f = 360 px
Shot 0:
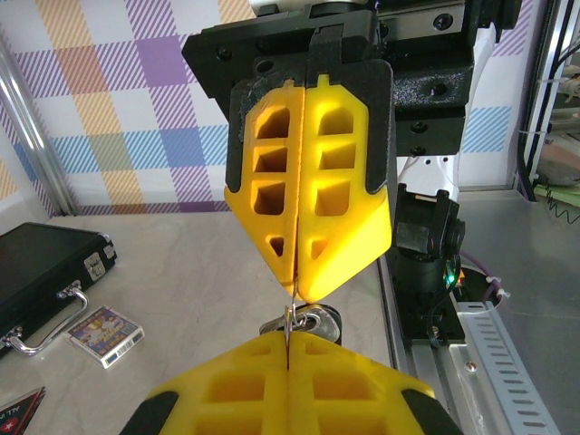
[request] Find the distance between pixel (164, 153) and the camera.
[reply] 79.6 centimetres
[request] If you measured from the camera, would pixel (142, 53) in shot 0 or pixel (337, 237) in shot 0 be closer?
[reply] pixel (337, 237) in shot 0
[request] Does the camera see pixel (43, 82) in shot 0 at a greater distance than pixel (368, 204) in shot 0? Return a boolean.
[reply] true
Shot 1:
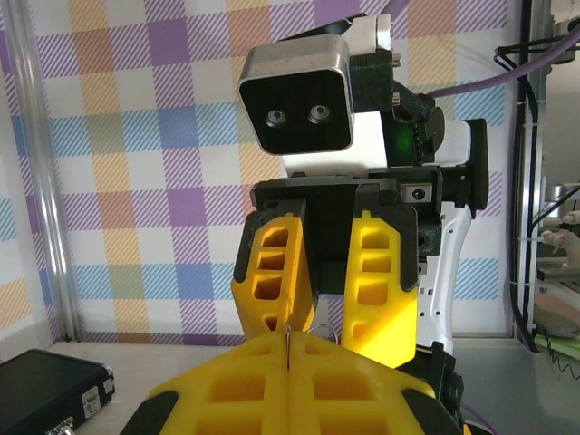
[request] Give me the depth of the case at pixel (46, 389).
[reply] 52.7 centimetres
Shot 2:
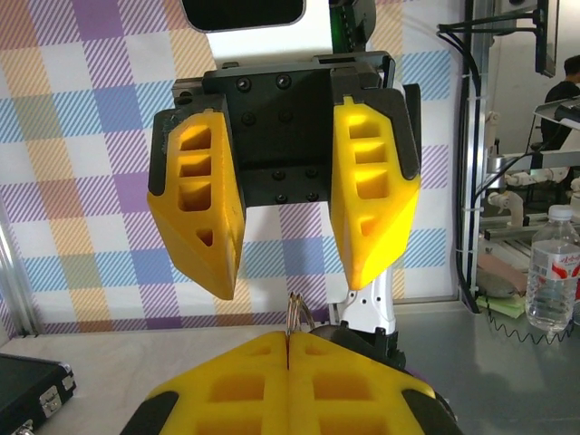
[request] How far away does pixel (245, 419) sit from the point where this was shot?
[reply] 5.9 centimetres
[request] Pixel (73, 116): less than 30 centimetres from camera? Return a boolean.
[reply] false
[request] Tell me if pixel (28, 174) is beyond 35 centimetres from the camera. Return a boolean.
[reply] true
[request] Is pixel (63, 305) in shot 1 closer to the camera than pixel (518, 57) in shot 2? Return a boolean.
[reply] true
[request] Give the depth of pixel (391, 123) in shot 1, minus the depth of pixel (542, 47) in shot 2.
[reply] -21.4 centimetres
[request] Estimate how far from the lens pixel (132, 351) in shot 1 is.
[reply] 76.1 centimetres
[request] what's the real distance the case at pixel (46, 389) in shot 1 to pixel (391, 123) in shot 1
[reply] 60.6 centimetres
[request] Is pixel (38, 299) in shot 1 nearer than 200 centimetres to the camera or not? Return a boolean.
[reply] true
